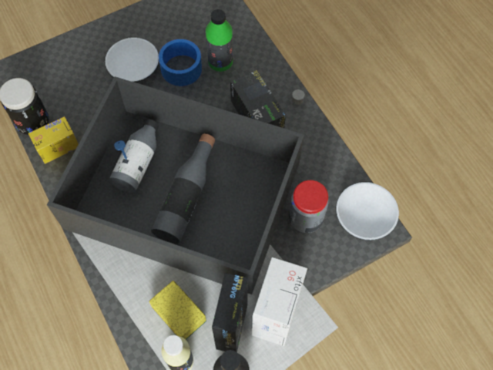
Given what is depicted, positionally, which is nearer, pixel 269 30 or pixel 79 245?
pixel 79 245

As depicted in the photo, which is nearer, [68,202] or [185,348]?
[185,348]

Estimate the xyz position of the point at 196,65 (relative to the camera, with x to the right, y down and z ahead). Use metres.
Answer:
(-0.109, -0.258, 1.411)

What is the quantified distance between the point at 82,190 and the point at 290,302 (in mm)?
505

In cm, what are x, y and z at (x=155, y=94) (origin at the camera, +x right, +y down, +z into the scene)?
(-18.3, -18.1, 130.4)

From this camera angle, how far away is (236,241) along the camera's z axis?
4.222ft

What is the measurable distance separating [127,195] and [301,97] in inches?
16.82

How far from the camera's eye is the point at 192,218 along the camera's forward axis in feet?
4.290

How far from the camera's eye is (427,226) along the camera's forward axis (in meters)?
1.970

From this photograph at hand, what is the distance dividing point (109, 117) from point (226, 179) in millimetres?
272

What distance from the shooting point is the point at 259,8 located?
2323mm

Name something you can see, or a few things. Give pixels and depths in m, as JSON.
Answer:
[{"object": "sponge", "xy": [178, 311], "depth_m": 1.191}, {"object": "box", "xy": [54, 139], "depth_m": 1.320}]

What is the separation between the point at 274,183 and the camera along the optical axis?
52.81 inches

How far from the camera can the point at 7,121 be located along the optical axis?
2.120 metres

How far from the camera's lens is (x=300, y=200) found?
121.0cm

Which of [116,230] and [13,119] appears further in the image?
[13,119]

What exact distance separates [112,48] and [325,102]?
89.5cm

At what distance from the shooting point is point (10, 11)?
2313 mm
